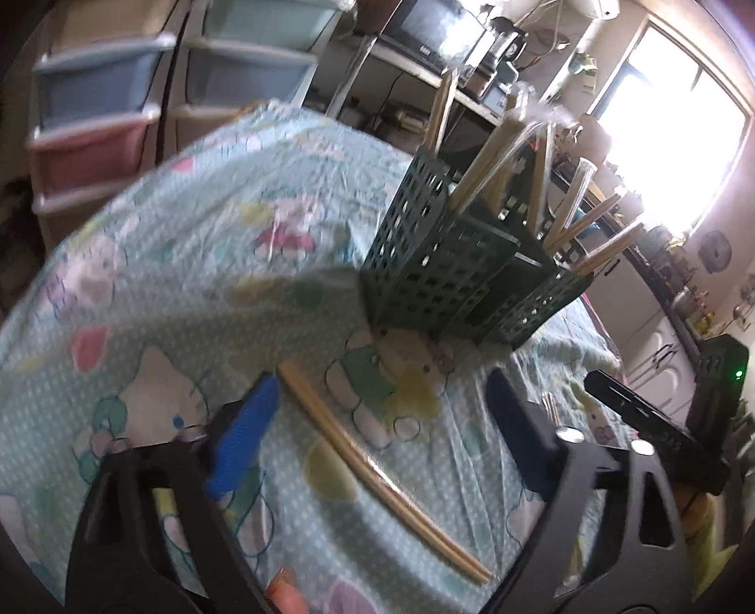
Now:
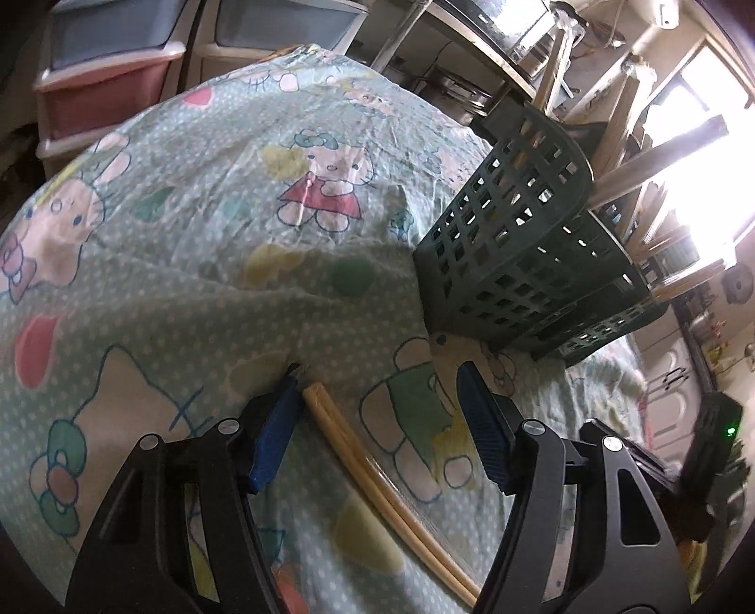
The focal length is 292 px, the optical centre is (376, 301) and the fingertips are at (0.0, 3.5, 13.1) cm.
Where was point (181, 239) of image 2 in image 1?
[188, 274]
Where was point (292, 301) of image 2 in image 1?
[268, 312]
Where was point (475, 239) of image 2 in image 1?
[392, 252]
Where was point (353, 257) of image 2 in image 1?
[308, 279]
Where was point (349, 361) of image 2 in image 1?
[312, 350]
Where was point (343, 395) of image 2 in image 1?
[311, 374]
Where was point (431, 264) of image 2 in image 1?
[370, 276]
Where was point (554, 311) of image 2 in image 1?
[469, 296]
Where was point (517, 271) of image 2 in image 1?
[419, 269]
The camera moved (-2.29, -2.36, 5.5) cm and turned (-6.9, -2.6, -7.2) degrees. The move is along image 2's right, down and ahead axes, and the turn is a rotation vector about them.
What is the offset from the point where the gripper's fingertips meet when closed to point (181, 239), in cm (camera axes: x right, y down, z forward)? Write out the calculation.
Match in image 1: (188, 274)
Lens distortion: too large to triangulate
Depth ≈ 11.5 cm
Right of the camera ≈ -9.4 cm
Down from the camera ≈ -3.0 cm
From the fingertips = (right, down, depth) - fingertips = (-9.4, -3.0, 11.5) - (0.0, 3.5, 13.1) = (-9.4, -6.5, -1.6) cm
Between the fingers? no
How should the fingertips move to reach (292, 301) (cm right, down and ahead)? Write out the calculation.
Match in image 1: (268, 312)
Lens distortion: small
With the camera's turn undone = (268, 312) rotated by (6.9, 2.6, 7.2) degrees = (284, 264)
Parallax in y = 264 - 301 = -37 px
Pixels from centre = 264 - 301 = -37 px
Depth = (focal length × move down - pixels from centre × move ahead) / parallax = (292 × (-2.36) - (-37) × 5.5) / (-37) = (-689.12 - (-203.5)) / (-37) = -485.62 / (-37) = 13.1 cm
Right of the camera = (x - centre x) × depth / focal length = (292 - 376) × 13.1 / 292 = -3.8 cm
Down from the camera = (y - centre y) × depth / focal length = (301 - 301) × 13.1 / 292 = 0.0 cm
From the fingertips = (right, down, depth) - fingertips = (-3.8, 0.0, 13.1) - (0.0, 3.5, 13.1) = (-3.8, -3.5, 0.0) cm
Between the fingers? no
